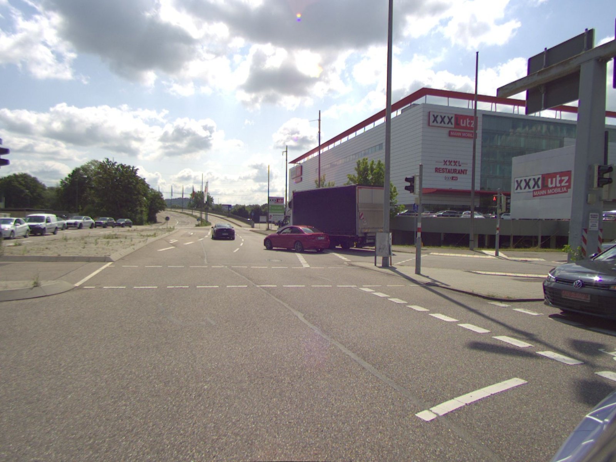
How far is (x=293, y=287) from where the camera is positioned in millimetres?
9186

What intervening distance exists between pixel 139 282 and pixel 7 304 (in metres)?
2.99

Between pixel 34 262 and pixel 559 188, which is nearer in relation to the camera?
pixel 34 262

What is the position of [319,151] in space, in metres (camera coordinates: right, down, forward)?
(1.02, -7.09, 35.38)

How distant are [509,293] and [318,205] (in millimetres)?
16066

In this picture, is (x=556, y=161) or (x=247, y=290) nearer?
(x=247, y=290)

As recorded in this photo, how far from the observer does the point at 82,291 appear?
782 centimetres

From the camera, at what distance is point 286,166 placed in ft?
167

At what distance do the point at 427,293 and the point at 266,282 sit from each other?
155 inches

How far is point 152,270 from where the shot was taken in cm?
1145

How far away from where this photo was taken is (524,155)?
1057 inches

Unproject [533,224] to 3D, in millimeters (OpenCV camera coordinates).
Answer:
(18516, -532, 32402)

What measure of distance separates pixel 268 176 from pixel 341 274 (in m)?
55.8

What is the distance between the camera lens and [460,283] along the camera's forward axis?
1038 cm

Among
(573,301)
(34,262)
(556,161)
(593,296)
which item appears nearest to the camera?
(593,296)

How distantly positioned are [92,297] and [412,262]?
1236cm

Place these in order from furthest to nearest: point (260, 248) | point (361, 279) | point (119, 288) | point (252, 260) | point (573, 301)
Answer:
point (260, 248) > point (252, 260) > point (361, 279) > point (119, 288) > point (573, 301)

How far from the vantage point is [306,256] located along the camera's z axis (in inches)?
696

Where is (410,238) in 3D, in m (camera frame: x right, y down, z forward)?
(10.63, 0.73, 40.51)

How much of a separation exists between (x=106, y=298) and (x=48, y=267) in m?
5.42

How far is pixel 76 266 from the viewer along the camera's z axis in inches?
454

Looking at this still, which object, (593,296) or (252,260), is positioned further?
(252,260)

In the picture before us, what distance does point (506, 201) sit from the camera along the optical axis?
2073 cm
